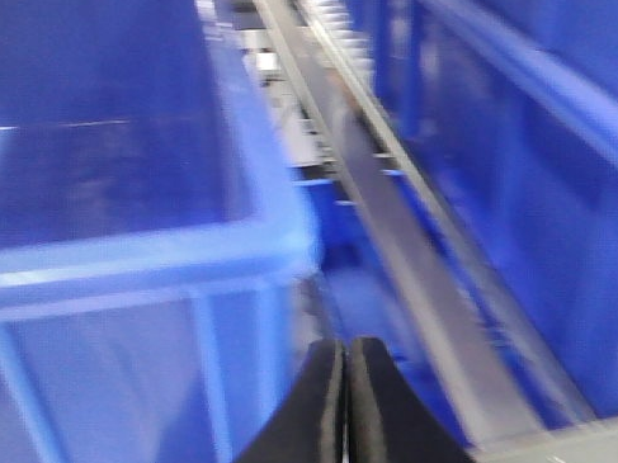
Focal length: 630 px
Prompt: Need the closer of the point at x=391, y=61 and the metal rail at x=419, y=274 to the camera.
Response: the metal rail at x=419, y=274

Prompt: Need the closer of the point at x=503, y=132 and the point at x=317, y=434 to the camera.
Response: the point at x=317, y=434

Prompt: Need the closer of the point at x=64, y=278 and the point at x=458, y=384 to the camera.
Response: the point at x=64, y=278

